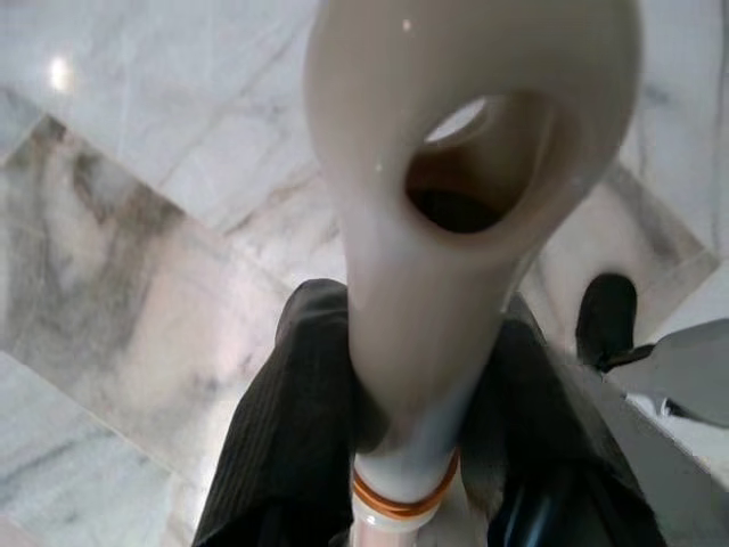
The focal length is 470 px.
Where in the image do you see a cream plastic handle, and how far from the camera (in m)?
[457,138], 0.060 m

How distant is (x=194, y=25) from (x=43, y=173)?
11.33 inches

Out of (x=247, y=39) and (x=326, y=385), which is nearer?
(x=326, y=385)

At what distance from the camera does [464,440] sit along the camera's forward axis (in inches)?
2.80

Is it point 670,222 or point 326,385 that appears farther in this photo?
point 670,222

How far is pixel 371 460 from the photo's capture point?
0.080 metres

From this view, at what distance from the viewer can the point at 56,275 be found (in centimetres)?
64.6

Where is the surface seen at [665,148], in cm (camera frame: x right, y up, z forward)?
(37.9, 15.6, 58.8)

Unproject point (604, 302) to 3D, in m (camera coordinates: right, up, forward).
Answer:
(0.301, -0.039, 0.589)

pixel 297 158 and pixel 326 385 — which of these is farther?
pixel 297 158

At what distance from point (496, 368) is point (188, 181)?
0.628 m

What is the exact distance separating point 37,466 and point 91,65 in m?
0.569

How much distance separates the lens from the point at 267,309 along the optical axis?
2.069 ft

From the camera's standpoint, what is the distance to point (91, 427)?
25.97 inches

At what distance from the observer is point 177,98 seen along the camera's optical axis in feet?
2.009

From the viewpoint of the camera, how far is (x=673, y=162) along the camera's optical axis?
1.931 feet

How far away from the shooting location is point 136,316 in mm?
643

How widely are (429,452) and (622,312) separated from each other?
23.56 inches
